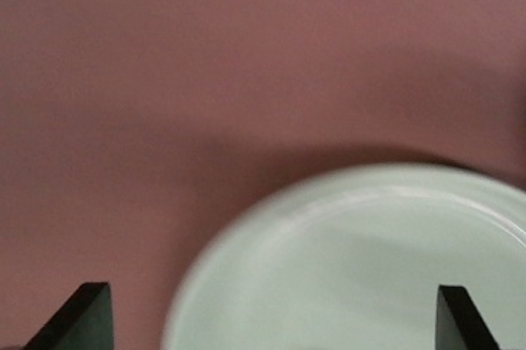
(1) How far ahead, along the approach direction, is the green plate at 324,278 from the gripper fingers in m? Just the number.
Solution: 0.079
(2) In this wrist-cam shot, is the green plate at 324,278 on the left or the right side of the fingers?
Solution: right
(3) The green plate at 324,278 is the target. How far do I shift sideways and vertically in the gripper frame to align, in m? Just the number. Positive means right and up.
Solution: [0.017, -0.021]
